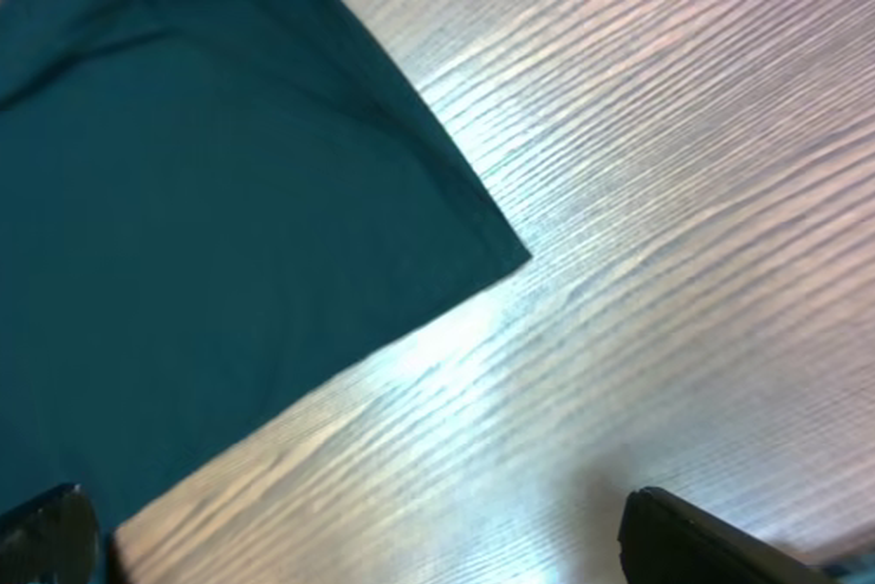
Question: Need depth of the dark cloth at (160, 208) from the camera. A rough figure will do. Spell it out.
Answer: forty-three centimetres

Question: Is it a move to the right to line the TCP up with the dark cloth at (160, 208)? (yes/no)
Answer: no

